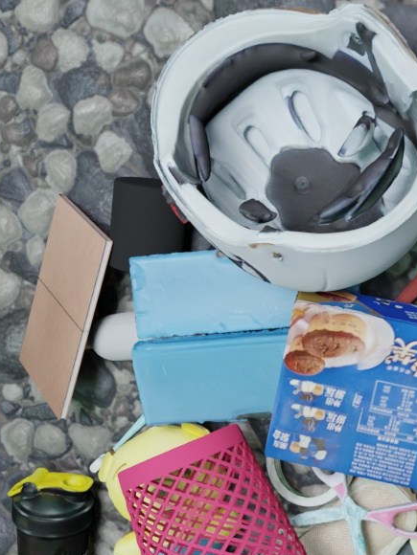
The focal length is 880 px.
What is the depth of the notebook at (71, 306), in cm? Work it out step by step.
Opposite edges: (89, 217), (43, 399)
Real span: about 20.6 cm
Span in the image = sqrt((89 - 43)^2 + (399 - 217)^2) = 188 px
Depth = focal length * real span / span in the image = 880 * 20.6 / 188 = 96.4 cm
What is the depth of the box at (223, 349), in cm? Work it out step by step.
Opposite edges: (214, 251), (214, 422)
Real span: about 16.7 cm
Span in the image = 422 - 251 = 171 px
Depth = focal length * real span / span in the image = 880 * 16.7 / 171 = 85.9 cm
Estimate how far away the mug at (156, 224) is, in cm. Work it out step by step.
Opposite edges: (126, 176), (126, 272)
Real span: about 9.8 cm
Span in the image = 272 - 176 = 96 px
Depth = focal length * real span / span in the image = 880 * 9.8 / 96 = 89.8 cm
